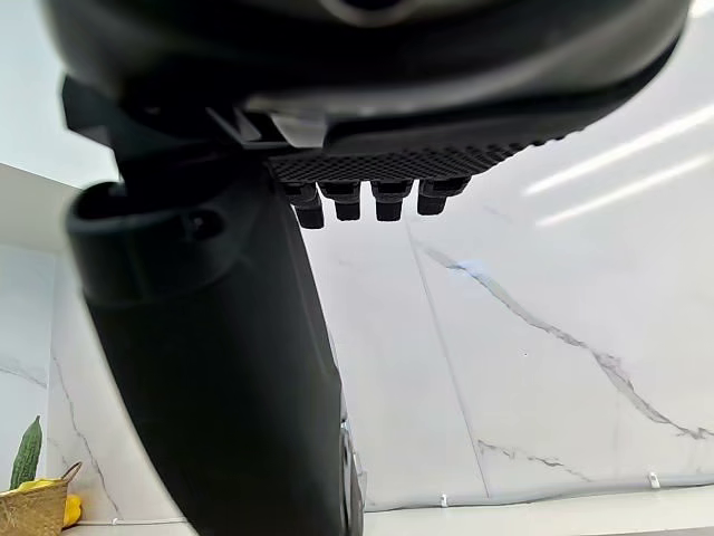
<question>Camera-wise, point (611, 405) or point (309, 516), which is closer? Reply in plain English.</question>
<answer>Point (309, 516) is in front.</answer>
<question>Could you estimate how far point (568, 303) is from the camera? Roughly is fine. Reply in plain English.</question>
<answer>Around 0.38 m.</answer>
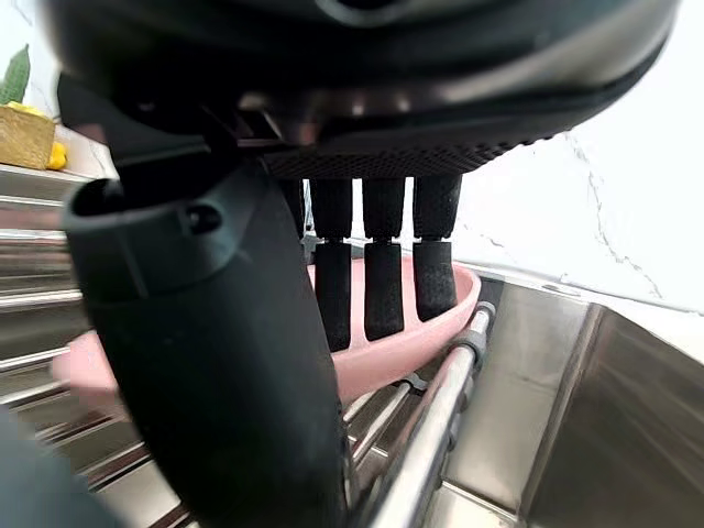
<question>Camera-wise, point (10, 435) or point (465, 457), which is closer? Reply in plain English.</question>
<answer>Point (10, 435) is in front.</answer>
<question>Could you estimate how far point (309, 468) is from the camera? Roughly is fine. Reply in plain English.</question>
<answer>Around 0.06 m.</answer>
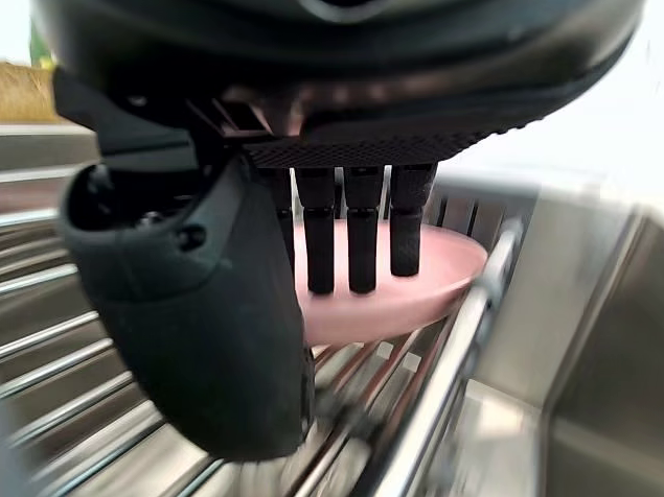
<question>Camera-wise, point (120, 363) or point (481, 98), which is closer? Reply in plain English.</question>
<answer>Point (481, 98) is in front.</answer>
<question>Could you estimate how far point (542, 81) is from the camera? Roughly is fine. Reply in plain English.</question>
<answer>Around 0.05 m.</answer>
